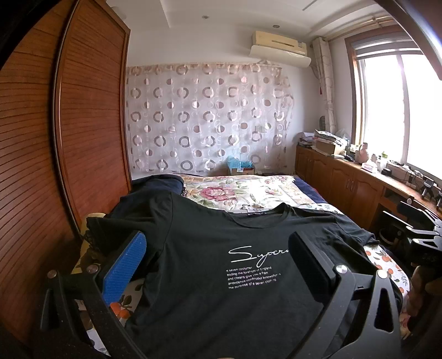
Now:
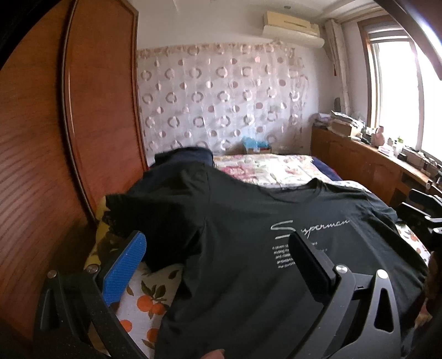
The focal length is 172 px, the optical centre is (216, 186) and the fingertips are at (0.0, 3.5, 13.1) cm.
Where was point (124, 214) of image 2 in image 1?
[100, 235]
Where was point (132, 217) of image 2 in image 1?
[107, 238]
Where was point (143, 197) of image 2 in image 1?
[116, 221]
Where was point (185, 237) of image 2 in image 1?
[147, 257]
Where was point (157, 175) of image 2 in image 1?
[131, 200]
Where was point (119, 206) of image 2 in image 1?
[97, 228]
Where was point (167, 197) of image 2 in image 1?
[134, 223]
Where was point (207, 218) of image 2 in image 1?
[166, 242]
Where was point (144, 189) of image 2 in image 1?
[120, 212]
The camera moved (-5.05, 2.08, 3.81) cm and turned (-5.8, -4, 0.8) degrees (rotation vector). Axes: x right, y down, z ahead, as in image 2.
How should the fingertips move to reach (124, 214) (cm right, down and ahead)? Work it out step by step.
Same point in image 1: (100, 235)
Lens distortion: too large to triangulate
Estimated depth ≈ 23.7 cm
Right of the camera ≈ -14.4 cm
Down from the camera ≈ 4.3 cm
From the fingertips = (right, down, depth) − fingertips = (-14.4, 4.3, 23.7) − (0.0, 3.5, 13.1) = (-14.4, 0.8, 10.6) cm
Would closing now pinch that exact spot? no
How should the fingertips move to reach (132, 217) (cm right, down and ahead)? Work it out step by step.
Same point in image 1: (107, 238)
Lens distortion: too large to triangulate
Estimated depth ≈ 23.4 cm
Right of the camera ≈ -12.7 cm
Down from the camera ≈ 4.5 cm
From the fingertips = (right, down, depth) − fingertips = (-12.7, 4.5, 23.4) − (0.0, 3.5, 13.1) = (-12.7, 1.0, 10.3) cm
Would closing now pinch that exact spot? no
